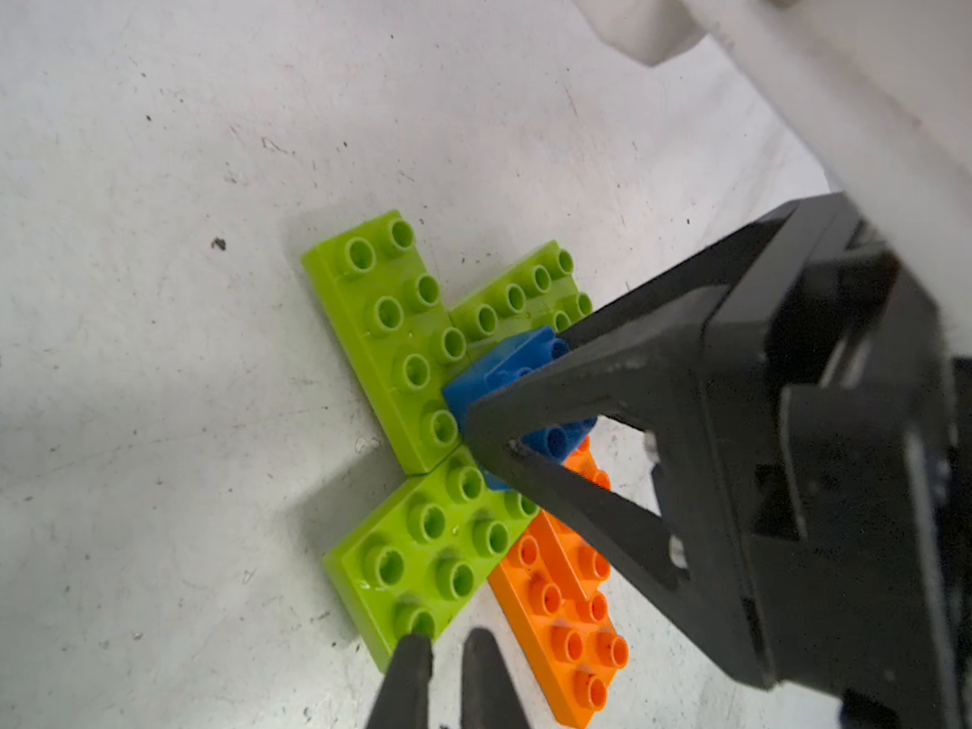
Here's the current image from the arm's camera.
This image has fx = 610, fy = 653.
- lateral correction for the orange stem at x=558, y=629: right
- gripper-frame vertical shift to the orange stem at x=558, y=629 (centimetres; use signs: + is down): 7.7
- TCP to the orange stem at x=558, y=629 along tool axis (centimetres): 6.2
